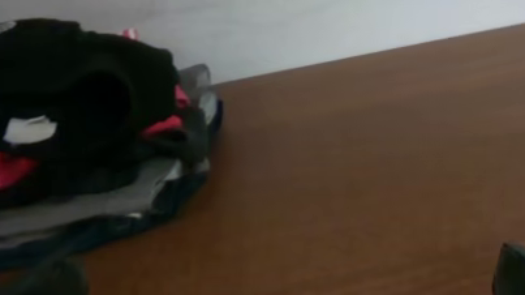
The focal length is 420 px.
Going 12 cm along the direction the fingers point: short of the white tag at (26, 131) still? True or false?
true
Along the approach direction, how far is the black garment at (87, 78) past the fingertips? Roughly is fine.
23 cm
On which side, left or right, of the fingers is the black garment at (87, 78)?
left
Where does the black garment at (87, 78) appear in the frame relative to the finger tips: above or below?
above
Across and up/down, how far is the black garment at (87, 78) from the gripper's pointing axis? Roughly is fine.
left: 16 cm, down: 4 cm
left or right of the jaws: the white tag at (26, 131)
left
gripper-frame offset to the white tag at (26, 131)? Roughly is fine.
left: 19 cm, down: 7 cm, forward: 19 cm
